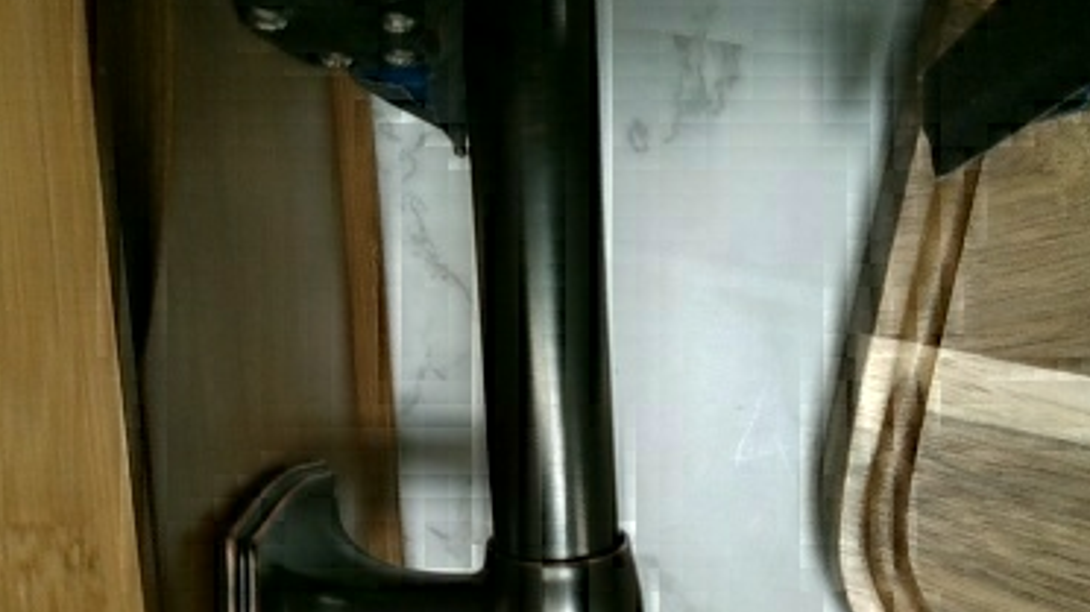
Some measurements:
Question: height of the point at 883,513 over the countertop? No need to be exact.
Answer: Its height is 16 mm.

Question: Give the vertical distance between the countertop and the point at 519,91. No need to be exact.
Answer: Its height is 81 mm.

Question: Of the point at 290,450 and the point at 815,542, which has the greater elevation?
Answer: It's the point at 290,450.

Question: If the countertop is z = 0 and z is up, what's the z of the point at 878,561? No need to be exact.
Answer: Its height is 16 mm.

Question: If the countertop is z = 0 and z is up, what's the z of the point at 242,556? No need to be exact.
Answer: It's 94 mm up.

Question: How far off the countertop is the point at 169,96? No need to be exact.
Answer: Its height is 102 mm.

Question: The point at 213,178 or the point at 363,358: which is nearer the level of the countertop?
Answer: It's the point at 363,358.

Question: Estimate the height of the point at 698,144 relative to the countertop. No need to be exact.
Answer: Its height is 0 mm.

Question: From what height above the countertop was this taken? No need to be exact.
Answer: It's 222 mm up.

